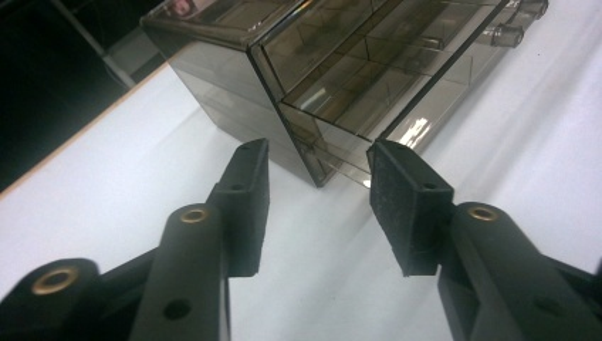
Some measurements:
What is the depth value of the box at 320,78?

Approx. 15.9 cm.

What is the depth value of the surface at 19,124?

Approx. 138.1 cm.

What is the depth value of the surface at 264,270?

Approx. 17.4 cm.

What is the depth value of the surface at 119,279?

Approx. 6.5 cm.

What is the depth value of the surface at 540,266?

Approx. 5.9 cm.

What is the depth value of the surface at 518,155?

Approx. 16.8 cm.

